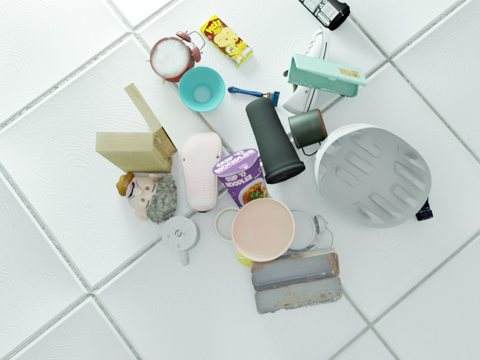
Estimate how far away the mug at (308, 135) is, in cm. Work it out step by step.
Opposite edges: (302, 112), (314, 154)
Physical span parallel to the image plane: about 10.8 cm
Span in the image = sqrt((314 - 302)^2 + (154 - 112)^2) = 44 px
Focal length: about 460 px
Distance from the camera = focal length * physical span / span in the image = 460 * 10.8 / 44 = 112.9 cm
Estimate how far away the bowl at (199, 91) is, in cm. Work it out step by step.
Opposite edges: (178, 89), (225, 89)
Physical span parallel to the image plane: about 12.6 cm
Span in the image = 225 - 178 = 47 px
Distance from the camera = focal length * physical span / span in the image = 460 * 12.6 / 47 = 123.3 cm
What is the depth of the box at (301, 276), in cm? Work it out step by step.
Opposite edges: (253, 287), (339, 272)
Physical span parallel to the image plane: about 21.4 cm
Span in the image = sqrt((339 - 253)^2 + (287 - 272)^2) = 87 px
Distance from the camera = focal length * physical span / span in the image = 460 * 21.4 / 87 = 113.1 cm
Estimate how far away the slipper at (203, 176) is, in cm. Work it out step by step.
Opposite edges: (201, 131), (201, 212)
Physical span parallel to the image plane: about 20.7 cm
Span in the image = 212 - 131 = 81 px
Distance from the camera = focal length * physical span / span in the image = 460 * 20.7 / 81 = 117.6 cm
